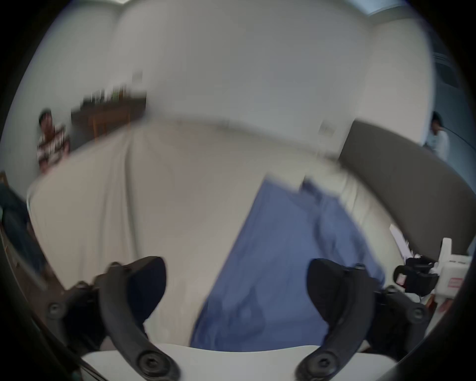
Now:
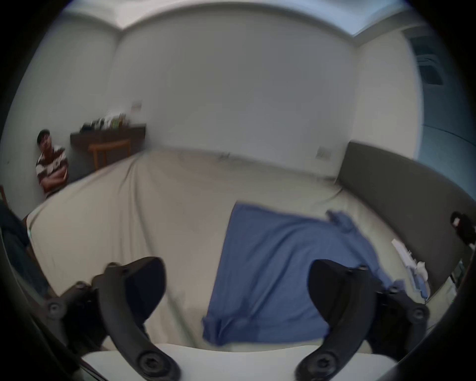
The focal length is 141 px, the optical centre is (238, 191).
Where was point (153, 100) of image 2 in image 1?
[154, 70]
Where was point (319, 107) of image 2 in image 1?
[325, 82]
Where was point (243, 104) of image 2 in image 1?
[245, 72]
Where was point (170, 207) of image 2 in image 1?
[158, 161]
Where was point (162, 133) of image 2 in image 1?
[163, 101]
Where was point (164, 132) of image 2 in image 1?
[164, 100]
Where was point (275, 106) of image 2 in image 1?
[278, 76]
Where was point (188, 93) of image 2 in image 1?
[189, 62]
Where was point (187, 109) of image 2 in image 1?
[188, 78]
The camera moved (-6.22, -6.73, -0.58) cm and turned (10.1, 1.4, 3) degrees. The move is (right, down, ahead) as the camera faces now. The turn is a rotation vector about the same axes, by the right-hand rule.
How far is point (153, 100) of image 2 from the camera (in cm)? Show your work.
In image 1: (154, 70)
Lens distortion: too large to triangulate
Depth: about 117.1 cm
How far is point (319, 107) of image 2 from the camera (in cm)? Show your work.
In image 1: (325, 82)
Lens distortion: too large to triangulate
Depth: about 110.4 cm
